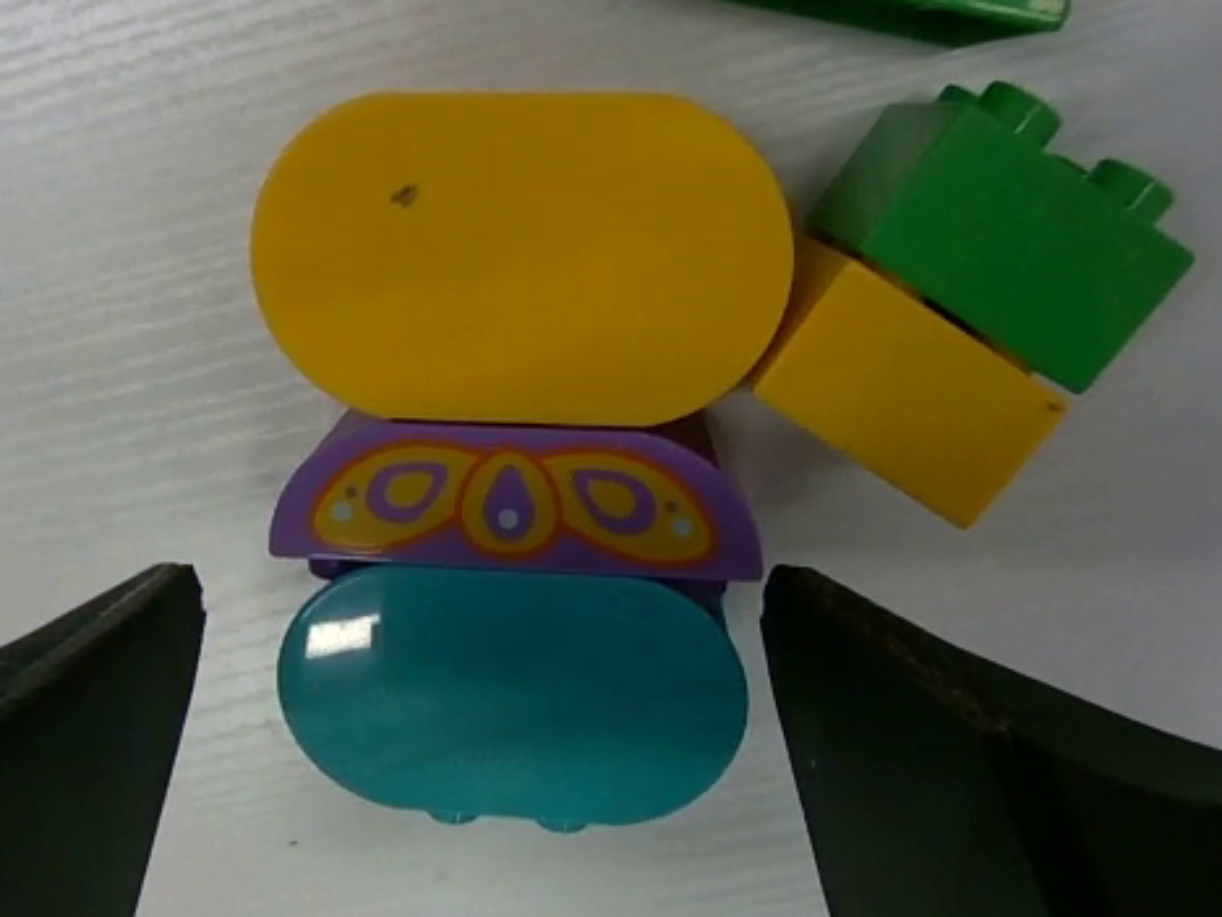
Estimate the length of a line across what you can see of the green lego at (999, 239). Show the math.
Physical span ≈ 1.9 cm
Edge pixels: (952, 315), (1053, 154)
Apparent span = √((1053 − 952)² + (315 − 154)²) = 190 px
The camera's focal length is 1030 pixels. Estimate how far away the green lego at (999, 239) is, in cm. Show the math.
Depth = focal length × physical span / apparent span = 1030 × 1.9 / 190 = 10.3 cm
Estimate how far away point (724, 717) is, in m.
0.133
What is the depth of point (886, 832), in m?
0.103
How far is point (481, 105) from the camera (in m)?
0.114
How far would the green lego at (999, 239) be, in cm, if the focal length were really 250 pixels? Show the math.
Depth = focal length × physical span / apparent span = 250 × 1.9 / 190 = 2.5 cm
